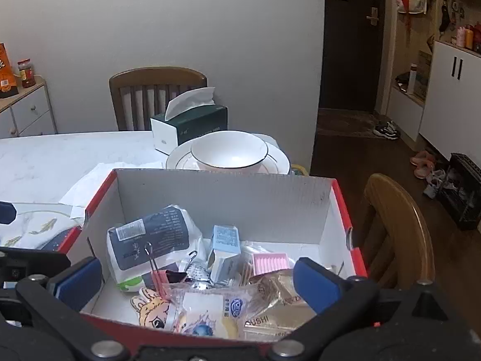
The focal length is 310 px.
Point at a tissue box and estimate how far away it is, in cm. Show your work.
Position in the image: (197, 121)
Endpoints: (153, 136), (227, 120)
Apparent span = √((227 - 153)² + (136 - 120)²) = 76 px
Actual span ≈ 16.1 cm
Depth = focal length × actual span / apparent span = 310 × 16.1 / 76 = 65.7 cm
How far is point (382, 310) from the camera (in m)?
0.077
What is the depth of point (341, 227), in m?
0.293
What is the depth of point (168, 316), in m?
0.294
